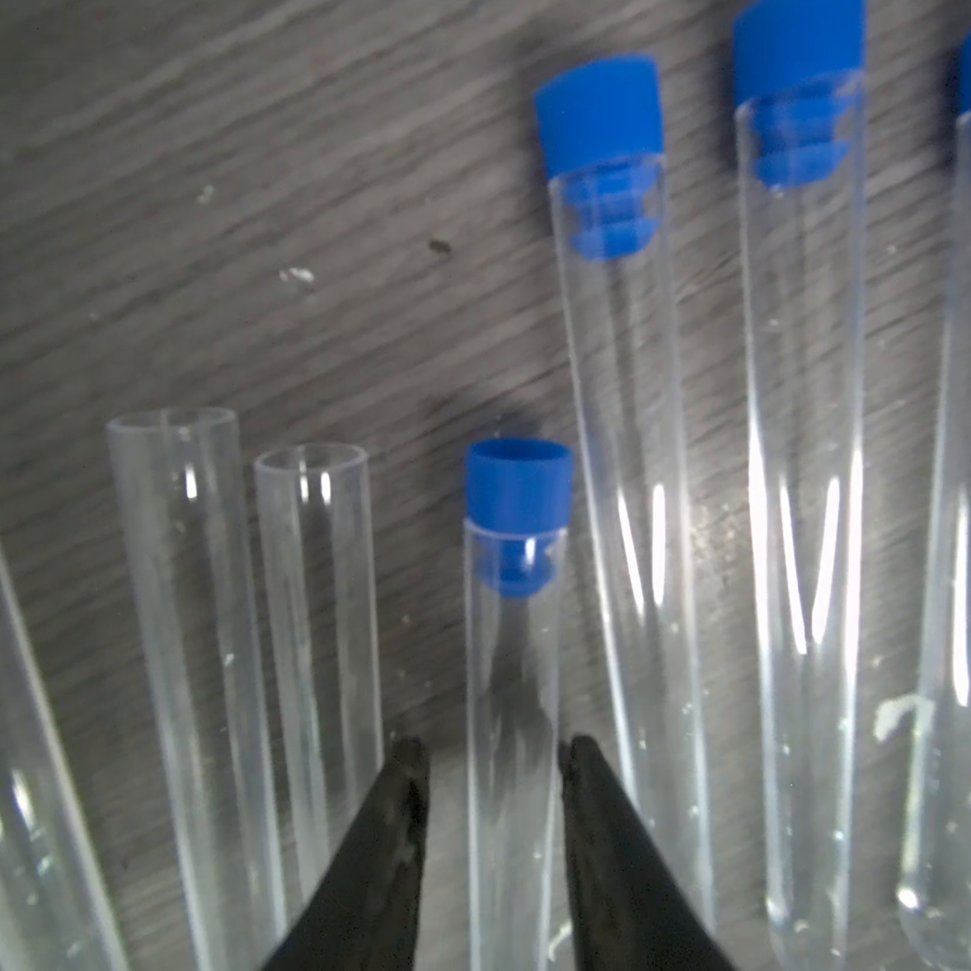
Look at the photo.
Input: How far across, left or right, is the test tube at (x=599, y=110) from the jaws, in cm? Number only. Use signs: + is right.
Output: 1.5
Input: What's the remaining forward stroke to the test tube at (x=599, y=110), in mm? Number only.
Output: 19
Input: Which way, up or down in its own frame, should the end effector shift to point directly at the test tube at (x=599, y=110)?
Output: up
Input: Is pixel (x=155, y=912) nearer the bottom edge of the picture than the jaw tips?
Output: yes
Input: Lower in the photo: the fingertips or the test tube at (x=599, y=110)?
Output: the fingertips
